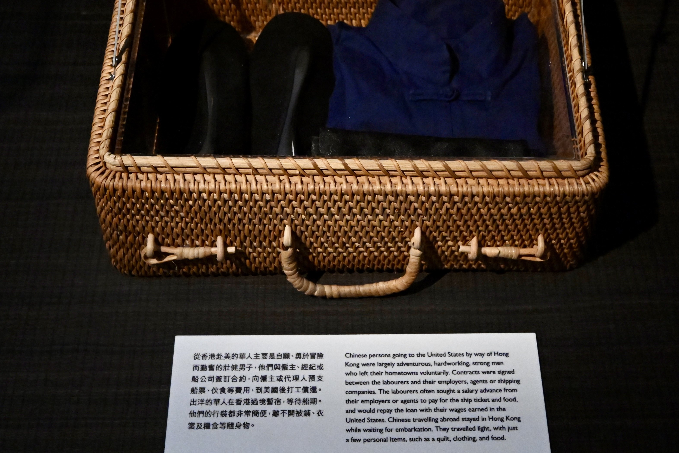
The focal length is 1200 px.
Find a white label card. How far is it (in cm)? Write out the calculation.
Position in the image: (354, 404)
Endpoints: (169, 404), (542, 401)
Size in the image = √((542 − 169)² + (404 − 401)²) = 373 px
True size ≈ 29.8 cm
Depth = focal length × true size ÷ size in the image = 1200 × 29.8 ÷ 373 = 95.9 cm
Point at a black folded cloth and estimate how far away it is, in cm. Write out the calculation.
Position in the image: (412, 145)
Endpoints: (311, 143), (528, 150)
Size in the image = √((528 − 311)² + (150 − 143)²) = 217 px
True size ≈ 18.1 cm
Depth = focal length × true size ÷ size in the image = 1200 × 18.1 ÷ 217 = 100.1 cm
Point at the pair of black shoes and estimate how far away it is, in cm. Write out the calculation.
Position in the image: (246, 89)
Endpoints: (159, 113), (332, 65)
Size in the image = √((332 − 159)² + (113 − 65)²) = 180 px
True size ≈ 16.4 cm
Depth = focal length × true size ÷ size in the image = 1200 × 16.4 ÷ 180 = 109.3 cm
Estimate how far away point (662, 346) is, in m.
1.014
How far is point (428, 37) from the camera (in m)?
1.084
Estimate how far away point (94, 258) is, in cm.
104.7
